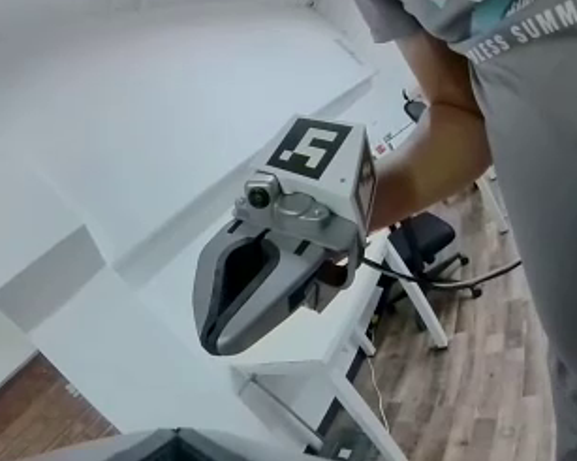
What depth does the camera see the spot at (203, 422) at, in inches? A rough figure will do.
36
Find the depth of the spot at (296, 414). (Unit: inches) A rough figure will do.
50
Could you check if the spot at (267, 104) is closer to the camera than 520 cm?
Yes.
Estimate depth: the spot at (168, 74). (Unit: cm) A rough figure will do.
167
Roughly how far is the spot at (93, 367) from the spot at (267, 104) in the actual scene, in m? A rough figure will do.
2.10
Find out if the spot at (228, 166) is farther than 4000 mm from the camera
No.
